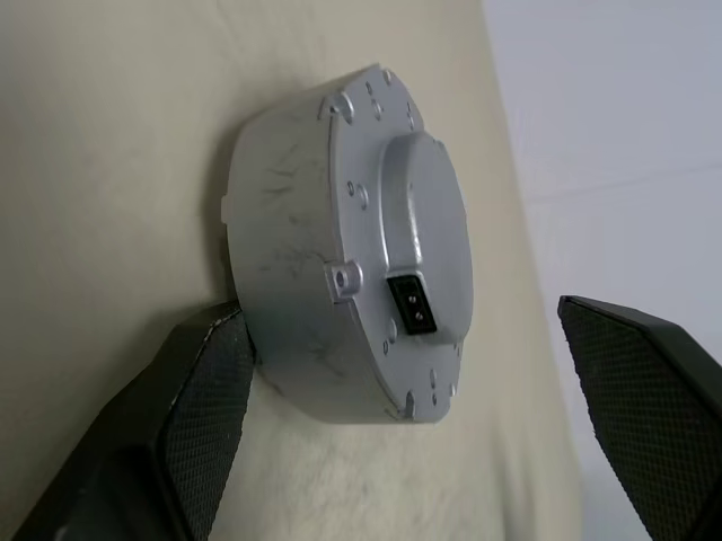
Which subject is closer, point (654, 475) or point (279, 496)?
point (654, 475)

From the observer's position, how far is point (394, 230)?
0.09m

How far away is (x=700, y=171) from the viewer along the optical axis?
59.7 cm

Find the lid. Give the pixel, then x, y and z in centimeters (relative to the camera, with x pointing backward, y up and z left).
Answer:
(423, 242), at (-9.3, 0.6, -1.3)

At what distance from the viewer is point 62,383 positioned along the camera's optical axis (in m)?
0.07

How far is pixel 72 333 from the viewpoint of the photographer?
0.07 metres

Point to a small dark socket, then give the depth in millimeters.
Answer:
(411, 304), 96 millimeters

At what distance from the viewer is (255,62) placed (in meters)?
0.13

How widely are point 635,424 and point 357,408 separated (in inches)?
2.10

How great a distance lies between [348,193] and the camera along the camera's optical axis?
0.08 metres

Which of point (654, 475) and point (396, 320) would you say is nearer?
point (654, 475)

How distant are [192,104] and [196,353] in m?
0.06

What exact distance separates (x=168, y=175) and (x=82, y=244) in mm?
25

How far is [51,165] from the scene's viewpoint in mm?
72

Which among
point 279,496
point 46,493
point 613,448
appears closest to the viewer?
point 46,493

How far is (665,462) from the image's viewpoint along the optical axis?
6.8cm

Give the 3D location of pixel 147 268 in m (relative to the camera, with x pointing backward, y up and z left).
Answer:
(-0.087, 0.001, 0.042)

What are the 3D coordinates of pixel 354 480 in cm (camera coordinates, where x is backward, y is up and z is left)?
(-14.2, -6.7, 0.2)

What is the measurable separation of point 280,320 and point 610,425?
6.5 centimetres
